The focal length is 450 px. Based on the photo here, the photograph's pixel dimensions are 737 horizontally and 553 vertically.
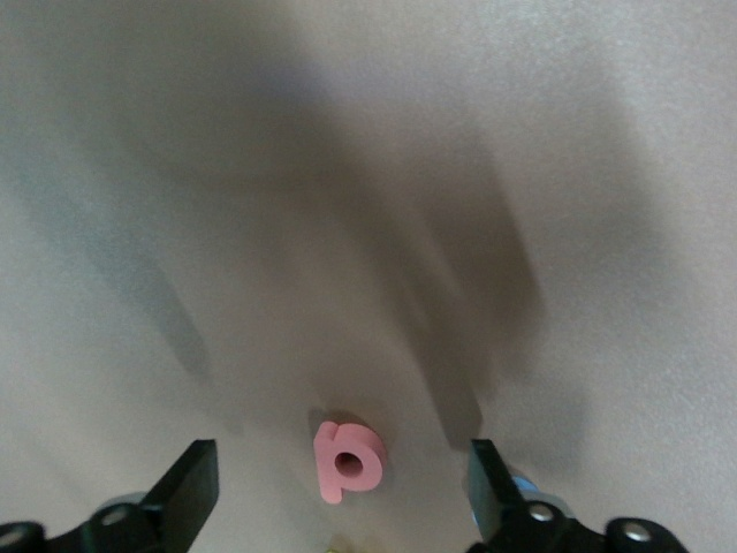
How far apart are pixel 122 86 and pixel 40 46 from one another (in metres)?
0.027

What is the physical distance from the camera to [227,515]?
0.198 metres

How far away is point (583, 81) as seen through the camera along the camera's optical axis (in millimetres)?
103

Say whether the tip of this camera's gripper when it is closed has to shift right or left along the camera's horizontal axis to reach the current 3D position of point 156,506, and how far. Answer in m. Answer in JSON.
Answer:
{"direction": "left", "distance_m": 0.045}

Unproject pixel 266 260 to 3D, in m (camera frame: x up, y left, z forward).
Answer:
(0.007, 0.033, 0.141)

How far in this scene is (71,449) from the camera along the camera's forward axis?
204 mm

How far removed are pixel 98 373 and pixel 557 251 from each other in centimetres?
17.8

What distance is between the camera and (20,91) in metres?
0.137

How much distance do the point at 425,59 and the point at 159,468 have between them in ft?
0.638

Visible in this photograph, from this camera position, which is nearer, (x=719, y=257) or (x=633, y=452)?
(x=719, y=257)

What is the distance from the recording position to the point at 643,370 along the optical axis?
12.8cm

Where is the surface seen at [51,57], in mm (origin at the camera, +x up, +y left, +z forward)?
(66, 94, 130)

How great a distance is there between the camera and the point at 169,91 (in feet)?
0.415

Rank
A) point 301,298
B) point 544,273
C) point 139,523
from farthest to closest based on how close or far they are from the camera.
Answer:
point 301,298 → point 544,273 → point 139,523

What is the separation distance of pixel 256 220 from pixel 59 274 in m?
0.086

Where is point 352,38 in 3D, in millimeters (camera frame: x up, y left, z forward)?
(61, 5, 111)

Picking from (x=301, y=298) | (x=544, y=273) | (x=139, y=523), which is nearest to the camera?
(x=139, y=523)

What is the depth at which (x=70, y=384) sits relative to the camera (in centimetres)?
18.7

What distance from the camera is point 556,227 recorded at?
4.62 inches

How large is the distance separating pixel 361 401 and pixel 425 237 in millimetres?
64

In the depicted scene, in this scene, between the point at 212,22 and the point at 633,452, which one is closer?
the point at 212,22

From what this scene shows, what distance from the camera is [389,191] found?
12.4 centimetres

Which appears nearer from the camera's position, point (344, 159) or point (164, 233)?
point (344, 159)

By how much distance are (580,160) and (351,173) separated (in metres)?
0.059

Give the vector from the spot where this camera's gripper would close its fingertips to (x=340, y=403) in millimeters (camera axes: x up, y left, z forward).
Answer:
(19, 1, -6)

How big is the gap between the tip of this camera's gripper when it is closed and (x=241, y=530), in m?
0.079

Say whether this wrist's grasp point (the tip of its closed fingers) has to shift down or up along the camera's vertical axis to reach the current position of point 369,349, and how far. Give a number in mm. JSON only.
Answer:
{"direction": "up", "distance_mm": 40}
